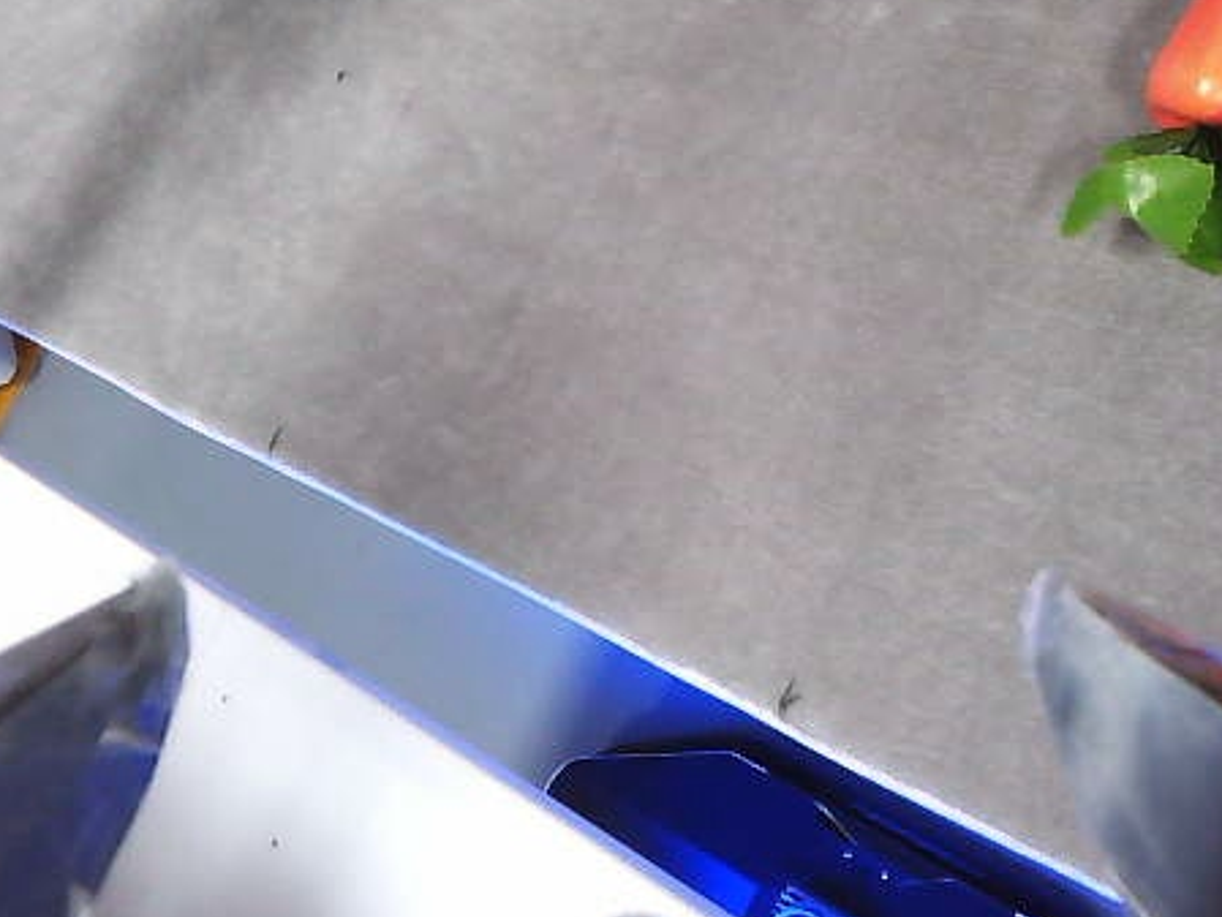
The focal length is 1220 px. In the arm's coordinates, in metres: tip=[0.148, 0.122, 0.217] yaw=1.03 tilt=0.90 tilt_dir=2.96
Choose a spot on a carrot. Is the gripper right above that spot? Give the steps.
Carrot: at (1209, 183)
Going straight down, the gripper lands at: (951, 819)
Error right in the picture ~ 0.084 m
Error up in the picture ~ 0.132 m
Picture right, in the arm's axes = (cos(yaw), sin(yaw)) = (cos(1.03), sin(1.03)) = (0.515, 0.857)
Picture up, in the arm's axes = (-sin(yaw), cos(yaw)) = (-0.857, 0.515)
Move = error right * picture right + error up * picture up = 0.084 * (0.515, 0.857) + 0.132 * (-0.857, 0.515) = (-0.070, 0.140) m
Goal = tip + move = (0.148, 0.122) + (-0.070, 0.140) = (0.078, 0.262) m
Distance to move = sqrt((-0.070)**2 + 0.140**2) = 0.157 m
Lined up (within 0.02 m)? 0.157 >= 0.02, so no
